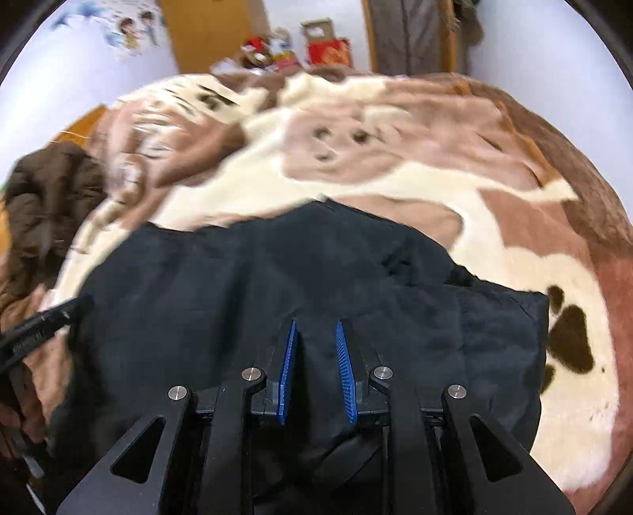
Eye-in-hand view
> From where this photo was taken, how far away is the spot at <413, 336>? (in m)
0.124 metres
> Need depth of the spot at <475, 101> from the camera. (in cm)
37.8 centimetres
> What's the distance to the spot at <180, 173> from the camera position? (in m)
0.451 metres
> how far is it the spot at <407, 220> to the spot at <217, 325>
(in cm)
21.7 centimetres
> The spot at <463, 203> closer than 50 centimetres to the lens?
Yes
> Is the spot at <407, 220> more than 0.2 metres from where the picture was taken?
Yes
